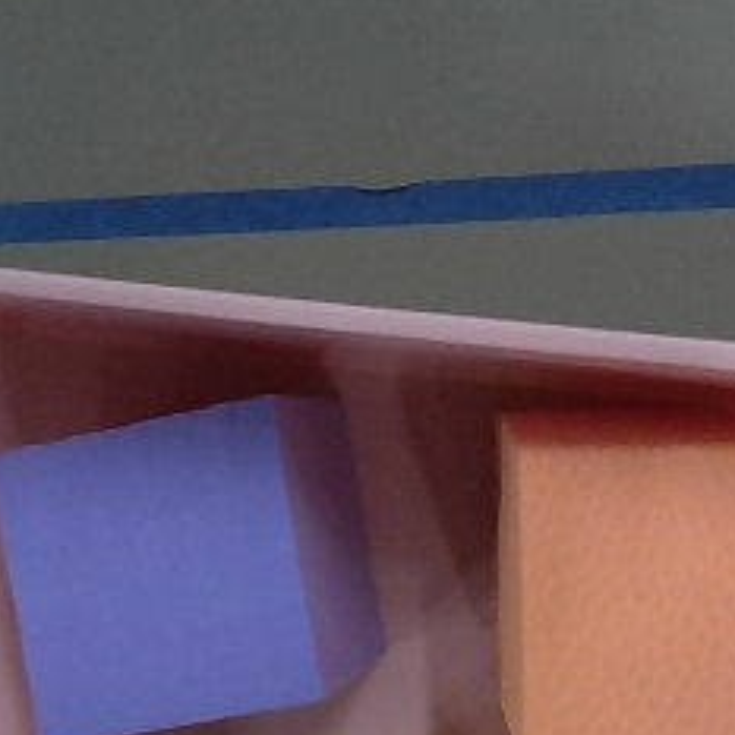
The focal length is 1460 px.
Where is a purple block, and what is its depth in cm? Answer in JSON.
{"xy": [187, 547], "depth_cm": 29.2}
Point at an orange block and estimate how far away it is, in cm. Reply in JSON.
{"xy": [676, 547], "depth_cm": 25.4}
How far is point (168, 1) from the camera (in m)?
0.352
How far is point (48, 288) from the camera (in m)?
0.254
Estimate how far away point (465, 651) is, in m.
0.342
